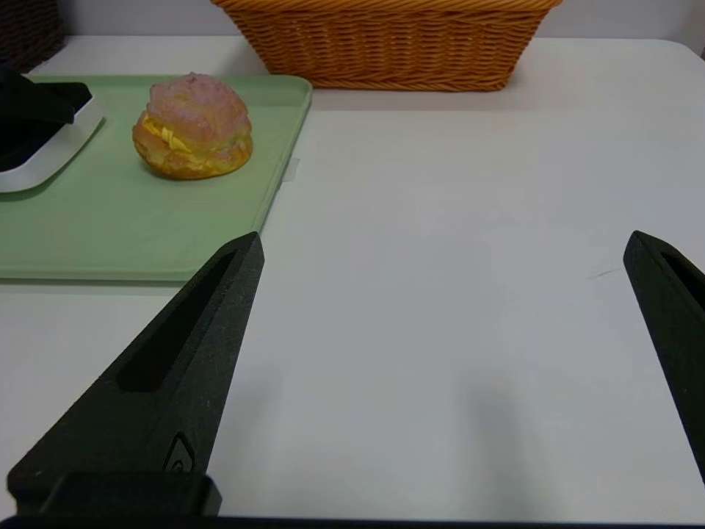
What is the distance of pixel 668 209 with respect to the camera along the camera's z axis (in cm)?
29.5

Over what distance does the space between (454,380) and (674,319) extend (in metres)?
0.131

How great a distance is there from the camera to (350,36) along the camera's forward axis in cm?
40.7

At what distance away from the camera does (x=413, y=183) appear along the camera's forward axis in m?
0.334

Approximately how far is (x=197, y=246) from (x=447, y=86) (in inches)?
11.04

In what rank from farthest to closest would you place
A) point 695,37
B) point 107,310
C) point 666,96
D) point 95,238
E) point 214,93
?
point 695,37, point 666,96, point 214,93, point 95,238, point 107,310

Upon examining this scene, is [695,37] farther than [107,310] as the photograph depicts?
Yes

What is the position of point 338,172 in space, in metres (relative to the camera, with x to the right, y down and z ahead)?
(-0.010, -0.067, 0.350)

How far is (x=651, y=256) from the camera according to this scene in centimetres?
10.0

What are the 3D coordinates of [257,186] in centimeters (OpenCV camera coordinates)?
(-6.5, -5.4, 33.9)

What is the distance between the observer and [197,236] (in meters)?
0.302

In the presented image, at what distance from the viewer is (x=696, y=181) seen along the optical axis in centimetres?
31.7

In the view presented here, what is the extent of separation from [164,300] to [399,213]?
0.147m

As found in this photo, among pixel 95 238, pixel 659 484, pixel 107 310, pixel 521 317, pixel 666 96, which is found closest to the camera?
pixel 659 484

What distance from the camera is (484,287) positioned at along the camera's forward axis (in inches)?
10.02

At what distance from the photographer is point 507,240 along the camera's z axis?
0.923 ft

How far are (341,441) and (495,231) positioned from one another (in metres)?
0.160

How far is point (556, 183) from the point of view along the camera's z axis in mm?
324

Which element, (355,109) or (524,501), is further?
(355,109)

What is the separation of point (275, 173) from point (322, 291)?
0.117 metres

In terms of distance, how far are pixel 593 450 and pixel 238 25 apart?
16.35 inches

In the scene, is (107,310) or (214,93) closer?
(107,310)

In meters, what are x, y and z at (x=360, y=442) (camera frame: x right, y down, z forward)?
(0.003, 0.073, 0.195)
